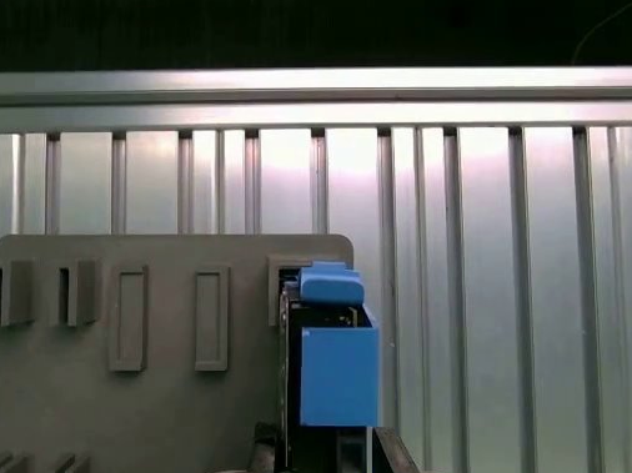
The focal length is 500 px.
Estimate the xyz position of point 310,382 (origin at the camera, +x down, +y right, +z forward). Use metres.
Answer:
(0.037, -0.002, 0.127)

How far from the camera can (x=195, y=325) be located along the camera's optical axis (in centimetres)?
27.8

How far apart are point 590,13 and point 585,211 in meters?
1.108

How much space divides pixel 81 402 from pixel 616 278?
322mm

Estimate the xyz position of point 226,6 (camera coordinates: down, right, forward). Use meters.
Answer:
(-0.529, -0.206, 1.120)

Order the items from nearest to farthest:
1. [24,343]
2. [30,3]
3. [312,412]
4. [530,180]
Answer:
[312,412] < [24,343] < [530,180] < [30,3]

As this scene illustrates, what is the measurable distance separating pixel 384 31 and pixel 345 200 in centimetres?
95.8

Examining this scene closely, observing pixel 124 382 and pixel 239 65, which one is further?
pixel 239 65

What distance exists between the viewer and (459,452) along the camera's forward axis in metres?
0.293

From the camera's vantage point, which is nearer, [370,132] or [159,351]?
[159,351]

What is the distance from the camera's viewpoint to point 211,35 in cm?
111.4

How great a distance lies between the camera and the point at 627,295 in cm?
30.2

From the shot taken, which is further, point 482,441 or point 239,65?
point 239,65

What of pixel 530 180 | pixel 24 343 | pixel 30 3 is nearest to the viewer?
pixel 24 343

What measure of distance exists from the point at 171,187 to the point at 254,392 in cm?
12.8

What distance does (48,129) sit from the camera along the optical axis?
0.940ft

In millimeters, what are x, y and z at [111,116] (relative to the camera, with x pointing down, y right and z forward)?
(-72, -123, 290)

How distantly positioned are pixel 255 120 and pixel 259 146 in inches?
0.62

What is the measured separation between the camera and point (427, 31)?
1136 millimetres

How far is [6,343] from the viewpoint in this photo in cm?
27.3

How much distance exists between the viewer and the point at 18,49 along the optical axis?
1.098 meters

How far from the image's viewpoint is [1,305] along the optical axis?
25.0cm

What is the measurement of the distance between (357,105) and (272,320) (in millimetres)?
139
